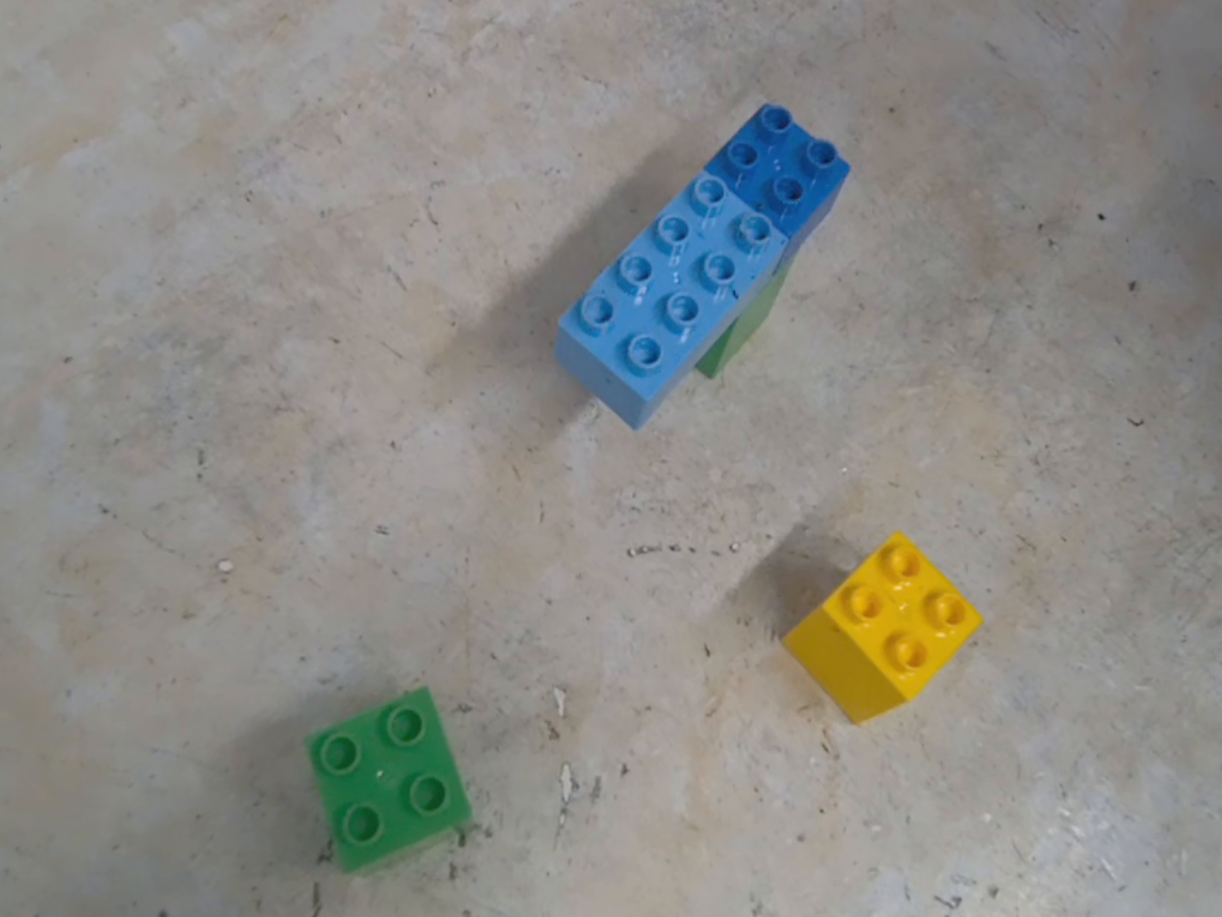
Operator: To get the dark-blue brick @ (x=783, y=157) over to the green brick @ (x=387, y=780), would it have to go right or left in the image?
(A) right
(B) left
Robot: (B) left
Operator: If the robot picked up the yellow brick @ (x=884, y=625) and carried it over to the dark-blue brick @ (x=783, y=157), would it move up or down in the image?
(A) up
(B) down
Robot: (A) up
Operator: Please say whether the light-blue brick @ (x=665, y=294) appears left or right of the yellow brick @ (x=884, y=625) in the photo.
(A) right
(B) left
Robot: (B) left
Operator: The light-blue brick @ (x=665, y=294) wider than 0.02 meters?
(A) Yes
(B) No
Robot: (A) Yes
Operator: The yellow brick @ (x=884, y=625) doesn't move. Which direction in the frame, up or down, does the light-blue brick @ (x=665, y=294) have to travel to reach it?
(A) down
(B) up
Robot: (A) down
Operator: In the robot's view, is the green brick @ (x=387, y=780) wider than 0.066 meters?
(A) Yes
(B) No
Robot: (B) No
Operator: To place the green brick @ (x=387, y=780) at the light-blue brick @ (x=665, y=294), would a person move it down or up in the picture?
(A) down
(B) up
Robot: (B) up
